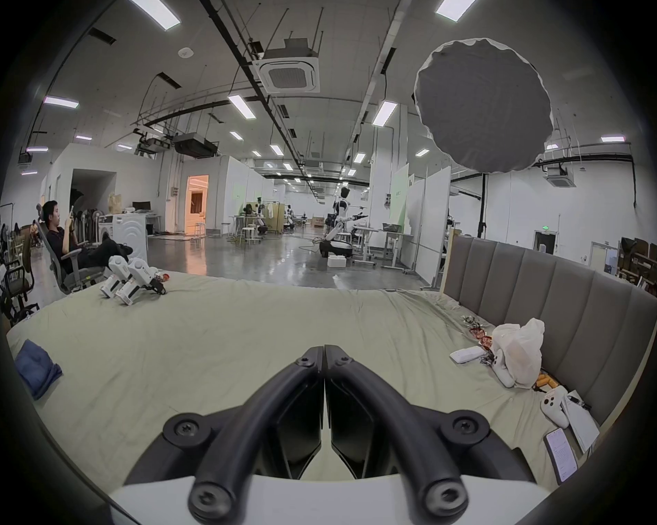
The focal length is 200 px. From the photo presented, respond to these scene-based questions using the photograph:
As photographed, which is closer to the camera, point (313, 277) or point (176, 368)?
point (176, 368)

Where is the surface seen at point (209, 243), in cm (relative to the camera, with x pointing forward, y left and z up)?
(477.5, 330.7, 53.6)

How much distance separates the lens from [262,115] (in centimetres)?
502.6

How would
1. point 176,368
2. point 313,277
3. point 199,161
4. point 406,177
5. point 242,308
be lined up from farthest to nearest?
point 199,161, point 406,177, point 313,277, point 242,308, point 176,368

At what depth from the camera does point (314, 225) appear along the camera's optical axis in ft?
23.212

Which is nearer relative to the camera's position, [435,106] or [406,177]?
[435,106]

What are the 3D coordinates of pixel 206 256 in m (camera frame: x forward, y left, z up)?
(3.519, 2.483, 0.114)

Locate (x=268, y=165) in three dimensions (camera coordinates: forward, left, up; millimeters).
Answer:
(7056, 2423, 3919)

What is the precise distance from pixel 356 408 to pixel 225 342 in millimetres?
529

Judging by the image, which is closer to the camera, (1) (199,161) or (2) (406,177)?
(2) (406,177)

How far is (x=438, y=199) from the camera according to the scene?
2.480m

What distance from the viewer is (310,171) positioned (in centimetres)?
733.1

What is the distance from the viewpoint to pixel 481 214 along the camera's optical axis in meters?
1.114

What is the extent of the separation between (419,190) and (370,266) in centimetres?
175.2

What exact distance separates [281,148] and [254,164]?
1.282m

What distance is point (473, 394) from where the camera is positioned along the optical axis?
1.032 ft

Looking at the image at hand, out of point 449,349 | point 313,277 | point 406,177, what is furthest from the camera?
point 406,177

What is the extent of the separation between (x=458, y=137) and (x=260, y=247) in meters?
4.676

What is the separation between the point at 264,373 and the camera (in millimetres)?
390

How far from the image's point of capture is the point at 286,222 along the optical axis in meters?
7.015

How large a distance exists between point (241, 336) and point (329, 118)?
729.2 cm

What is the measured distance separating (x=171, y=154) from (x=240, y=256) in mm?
5592

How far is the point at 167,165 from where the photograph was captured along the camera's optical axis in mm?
4946
